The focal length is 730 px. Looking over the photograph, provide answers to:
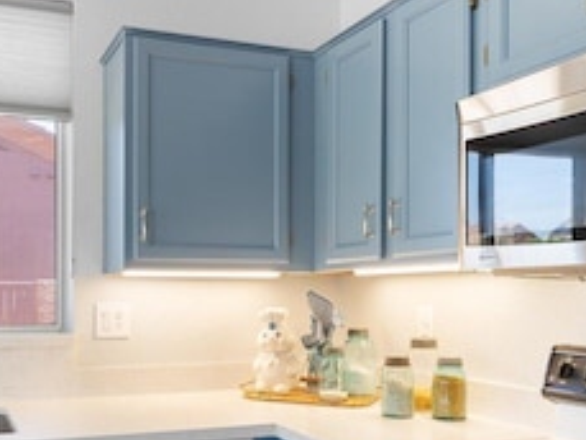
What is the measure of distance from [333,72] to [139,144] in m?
0.69

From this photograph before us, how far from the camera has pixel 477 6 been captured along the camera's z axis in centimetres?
198

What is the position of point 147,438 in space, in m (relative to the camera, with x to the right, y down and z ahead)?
(-0.40, 0.59, 1.86)

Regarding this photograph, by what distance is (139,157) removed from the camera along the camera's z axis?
2.30m

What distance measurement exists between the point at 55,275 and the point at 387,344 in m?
1.26

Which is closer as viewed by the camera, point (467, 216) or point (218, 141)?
point (467, 216)

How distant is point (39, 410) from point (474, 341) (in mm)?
1383

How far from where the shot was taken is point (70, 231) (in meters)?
2.51

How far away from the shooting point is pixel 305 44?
3.07 meters

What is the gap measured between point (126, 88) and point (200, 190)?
0.40m

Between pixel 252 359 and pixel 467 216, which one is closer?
pixel 467 216

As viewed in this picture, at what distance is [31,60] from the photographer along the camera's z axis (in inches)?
99.7

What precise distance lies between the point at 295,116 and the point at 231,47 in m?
0.32

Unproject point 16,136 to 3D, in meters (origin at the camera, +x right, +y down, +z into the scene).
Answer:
(-1.00, -0.30, 2.57)

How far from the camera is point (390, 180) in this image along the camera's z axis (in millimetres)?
2230

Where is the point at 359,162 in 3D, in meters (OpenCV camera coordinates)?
(0.19, -0.16, 2.37)

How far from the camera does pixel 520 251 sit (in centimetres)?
168

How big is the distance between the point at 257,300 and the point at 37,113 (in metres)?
1.06

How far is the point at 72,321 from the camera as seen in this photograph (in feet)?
8.06

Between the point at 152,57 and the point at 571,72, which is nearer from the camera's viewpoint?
the point at 571,72

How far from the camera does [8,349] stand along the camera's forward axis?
232cm
